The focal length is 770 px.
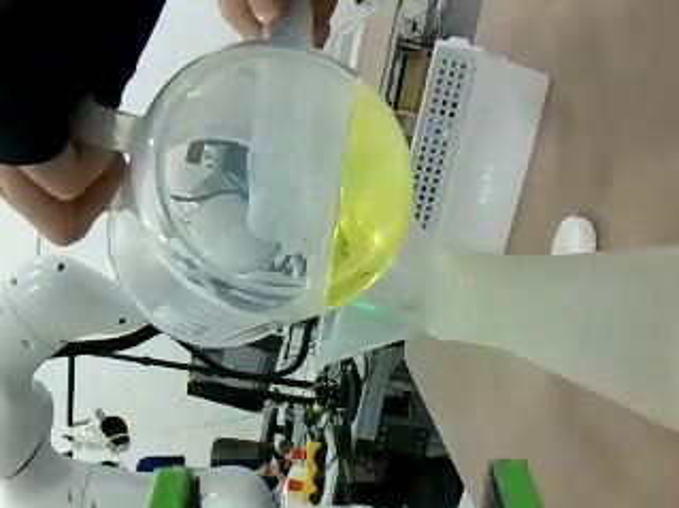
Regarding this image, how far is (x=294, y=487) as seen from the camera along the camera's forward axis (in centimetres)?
215.5

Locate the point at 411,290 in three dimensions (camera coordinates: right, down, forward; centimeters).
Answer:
(3.4, 1.7, 35.7)

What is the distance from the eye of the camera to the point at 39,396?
888mm

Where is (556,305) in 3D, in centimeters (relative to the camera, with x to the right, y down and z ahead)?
(10.4, 2.4, 35.8)

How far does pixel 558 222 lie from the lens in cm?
64.6

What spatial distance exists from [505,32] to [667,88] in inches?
15.64

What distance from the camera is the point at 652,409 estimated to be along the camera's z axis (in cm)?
38.0

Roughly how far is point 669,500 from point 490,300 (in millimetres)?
183

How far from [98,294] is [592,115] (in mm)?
582

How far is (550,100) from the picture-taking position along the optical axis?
71.2cm

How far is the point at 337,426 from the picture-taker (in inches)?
86.25

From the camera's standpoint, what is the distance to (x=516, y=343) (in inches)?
14.45

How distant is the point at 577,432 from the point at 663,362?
19.8 centimetres

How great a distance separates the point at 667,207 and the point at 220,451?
4.28m

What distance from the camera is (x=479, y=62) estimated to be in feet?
2.29

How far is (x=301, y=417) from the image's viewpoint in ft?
8.97

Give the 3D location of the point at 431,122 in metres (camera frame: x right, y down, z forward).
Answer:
(0.109, -0.158, 0.909)

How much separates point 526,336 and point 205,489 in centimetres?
68.7
